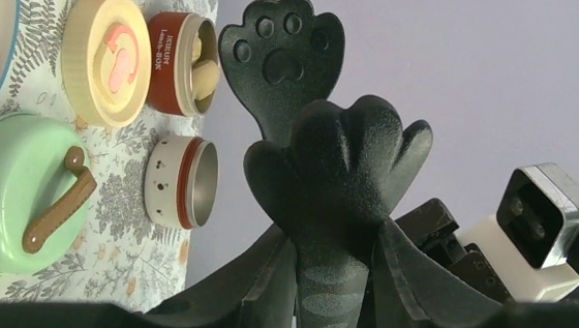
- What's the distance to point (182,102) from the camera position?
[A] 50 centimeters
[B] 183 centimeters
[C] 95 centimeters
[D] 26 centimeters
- [A] 50 centimeters
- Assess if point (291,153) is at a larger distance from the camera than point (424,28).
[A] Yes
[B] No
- [B] No
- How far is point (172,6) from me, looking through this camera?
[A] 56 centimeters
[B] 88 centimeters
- [A] 56 centimeters
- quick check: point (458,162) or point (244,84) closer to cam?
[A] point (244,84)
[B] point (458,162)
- [A] point (244,84)
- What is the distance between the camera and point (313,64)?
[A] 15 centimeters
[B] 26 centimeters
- [A] 15 centimeters
